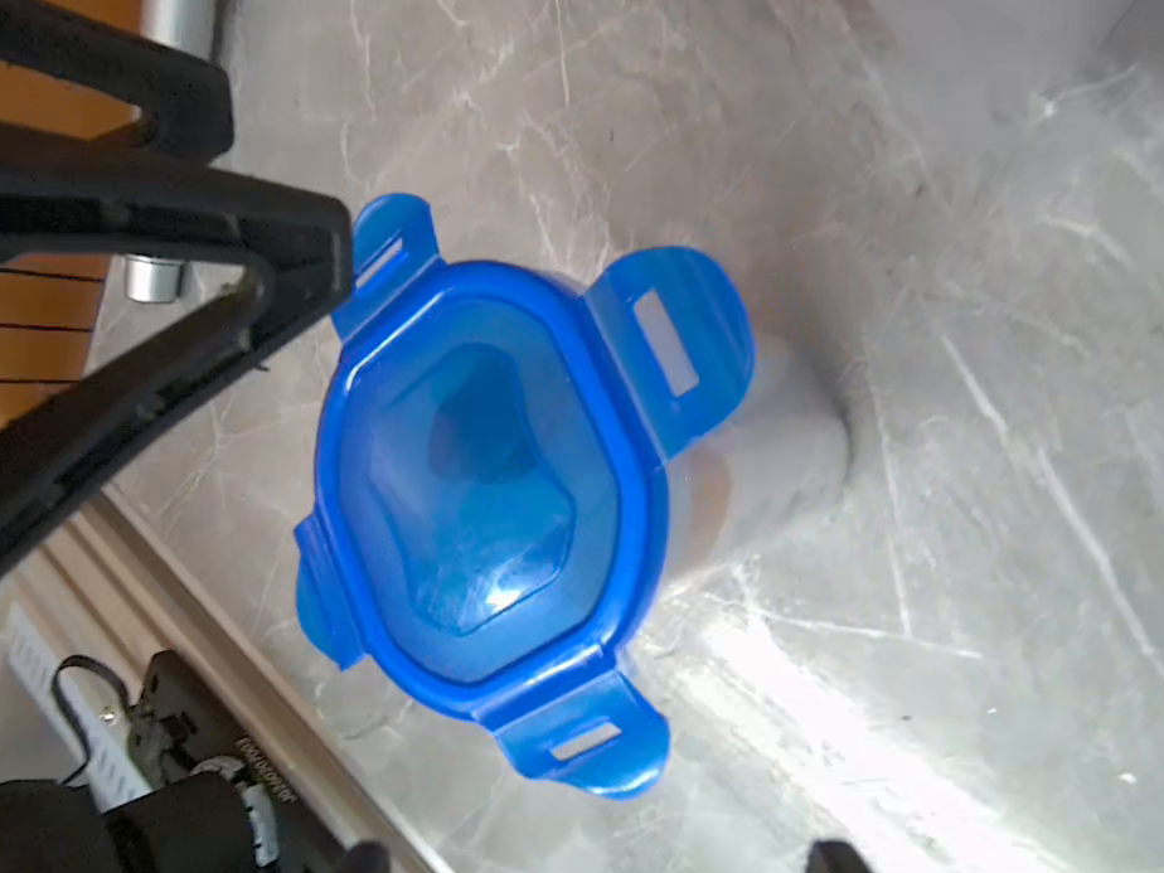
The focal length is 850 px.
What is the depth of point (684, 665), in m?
0.305
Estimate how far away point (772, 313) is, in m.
0.286
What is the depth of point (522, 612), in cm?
16.2
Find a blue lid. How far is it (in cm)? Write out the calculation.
Pixel: (518, 399)
Edges: (460, 715), (557, 281)
Span in pixels = sqrt((557 - 460)^2 + (715 - 281)^2) = 445 px
True span ≈ 8.2 cm
Distance = focal length * true span / span in pixels = 850 * 8.2 / 445 = 15.7 cm
